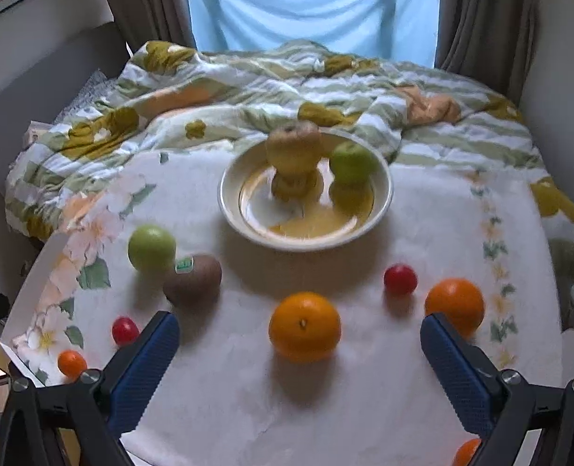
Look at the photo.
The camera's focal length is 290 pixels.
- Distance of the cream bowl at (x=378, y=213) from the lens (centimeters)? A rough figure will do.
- From the lens, the cream bowl at (x=378, y=213) is about 28 centimeters away.
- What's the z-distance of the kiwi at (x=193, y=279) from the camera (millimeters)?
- Looking through the camera, the kiwi at (x=193, y=279) is about 251 millimeters away.
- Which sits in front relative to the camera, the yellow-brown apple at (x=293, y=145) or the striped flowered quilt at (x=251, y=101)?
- Looking at the yellow-brown apple at (x=293, y=145) and the striped flowered quilt at (x=251, y=101), what sits nearer the lens is the yellow-brown apple.
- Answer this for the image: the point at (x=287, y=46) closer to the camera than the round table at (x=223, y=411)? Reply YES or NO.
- NO
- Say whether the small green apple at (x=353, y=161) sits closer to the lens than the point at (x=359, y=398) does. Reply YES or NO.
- NO
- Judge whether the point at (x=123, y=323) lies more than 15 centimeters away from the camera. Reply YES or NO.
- YES
